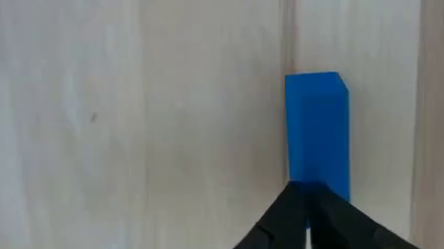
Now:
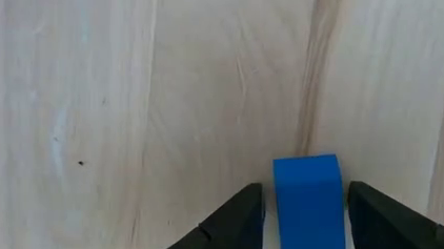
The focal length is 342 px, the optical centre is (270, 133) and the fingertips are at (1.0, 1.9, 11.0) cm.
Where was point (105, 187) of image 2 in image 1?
[118, 138]
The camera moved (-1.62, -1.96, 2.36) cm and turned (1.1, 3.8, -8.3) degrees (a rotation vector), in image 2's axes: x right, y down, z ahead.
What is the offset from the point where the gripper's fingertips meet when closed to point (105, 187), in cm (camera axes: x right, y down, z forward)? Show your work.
Match in image 1: (118, 138)
Lens distortion: small
With the camera's turn undone = (118, 138) rotated by (-1.1, -3.8, 8.3) degrees = (90, 120)
Parallax in y = 120 - 187 = -67 px
Pixels from centre = 120 - 133 = -13 px
Depth = (focal length × move down - pixels from centre × move ahead) / parallax = (342 × (-1.96) - (-13) × 2.36) / (-67) = (-670.32 - (-30.68)) / (-67) = -639.64 / (-67) = 9.5 cm
Right of the camera = (x - centre x) × depth / focal length = (105 - 270) × 9.5 / 342 = -4.6 cm
Down from the camera = (y - centre y) × depth / focal length = (187 - 133) × 9.5 / 342 = 1.5 cm
From the fingertips = (right, down, depth) - fingertips = (-4.6, 1.5, 9.5) - (1.0, 1.9, 11.0) = (-5.6, -0.4, -1.5) cm
Is that point where the fingertips would close? no
